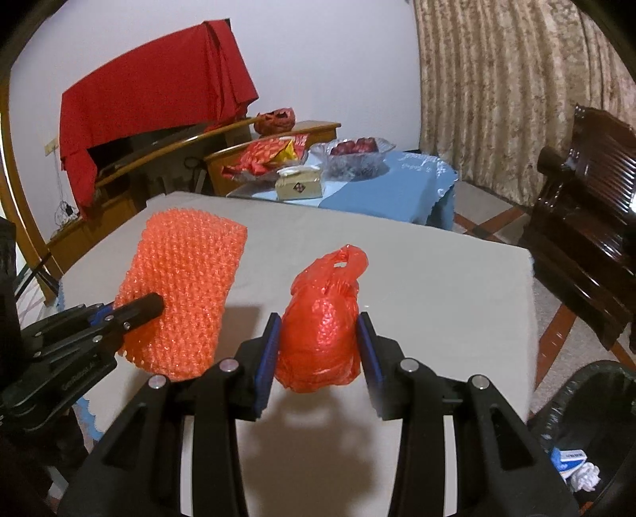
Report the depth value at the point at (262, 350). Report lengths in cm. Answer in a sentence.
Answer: It's 8.9 centimeters away.
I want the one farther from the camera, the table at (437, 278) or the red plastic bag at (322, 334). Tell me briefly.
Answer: the table
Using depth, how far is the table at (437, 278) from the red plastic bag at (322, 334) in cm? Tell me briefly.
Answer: approx 29.1 centimeters
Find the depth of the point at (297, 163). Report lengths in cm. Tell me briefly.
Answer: Roughly 68.7 centimeters.
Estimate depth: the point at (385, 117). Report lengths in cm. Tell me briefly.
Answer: About 186.4 centimeters from the camera.
